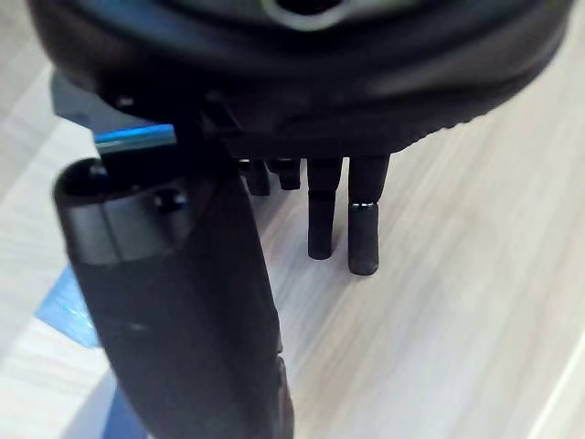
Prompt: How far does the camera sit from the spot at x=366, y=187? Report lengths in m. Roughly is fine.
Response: 0.13 m

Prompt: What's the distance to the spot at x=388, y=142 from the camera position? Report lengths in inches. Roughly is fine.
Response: 3 in

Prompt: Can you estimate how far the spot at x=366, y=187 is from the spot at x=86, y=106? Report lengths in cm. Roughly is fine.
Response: 11 cm

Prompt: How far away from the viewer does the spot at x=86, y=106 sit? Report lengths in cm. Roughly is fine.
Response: 5 cm

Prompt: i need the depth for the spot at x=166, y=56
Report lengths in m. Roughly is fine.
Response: 0.04 m

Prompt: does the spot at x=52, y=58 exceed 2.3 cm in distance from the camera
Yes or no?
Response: yes

